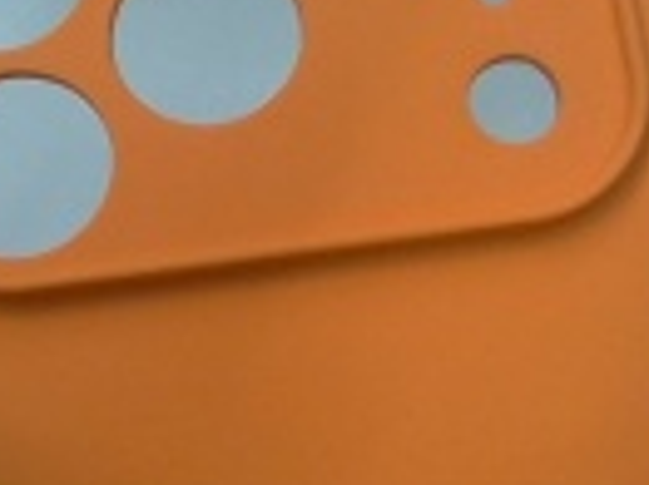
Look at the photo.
Q1. Is the surface at column 165, row 61 or the surface at column 151, row 185 the nearer one?
A1. The surface at column 151, row 185.

Q2. Which has the lower depth value, the surface at column 512, row 462 or the surface at column 131, row 56?
A2. The surface at column 512, row 462.

Q3. Compute the depth of the surface at column 195, row 155 in camera coordinates.
A3. 8.7 centimetres.

Q4. Estimate the true distance between the surface at column 131, row 56 and the surface at column 170, row 314.
A4. 19.3 centimetres.

Q5. Give me the range from the camera to the surface at column 96, row 240.
A5. 8.6 centimetres.

